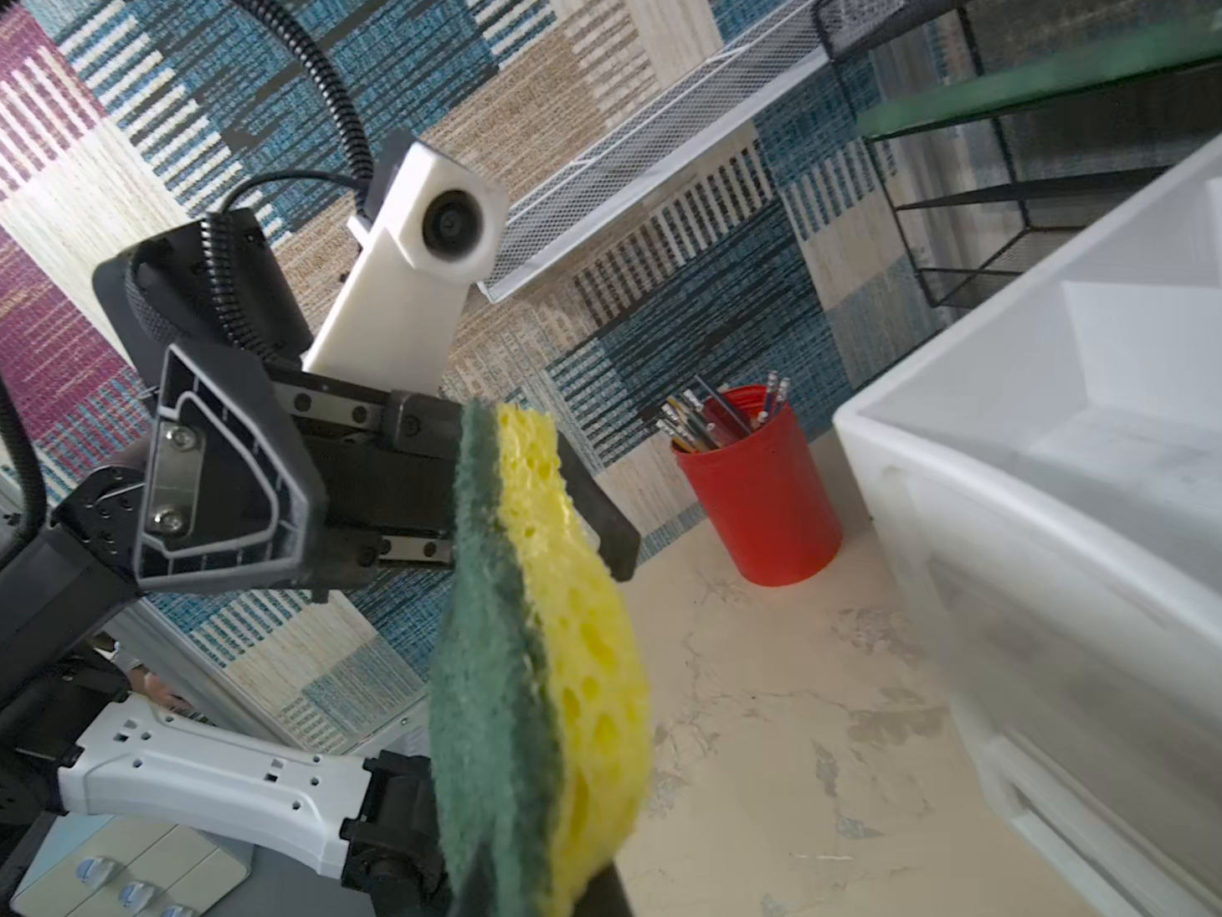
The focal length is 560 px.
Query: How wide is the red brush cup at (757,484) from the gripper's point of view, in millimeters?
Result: 100 mm
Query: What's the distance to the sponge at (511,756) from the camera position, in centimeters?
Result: 7.2 cm
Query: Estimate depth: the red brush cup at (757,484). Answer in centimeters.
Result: 49.8 cm
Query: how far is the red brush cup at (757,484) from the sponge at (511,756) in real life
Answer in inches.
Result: 18.5 in
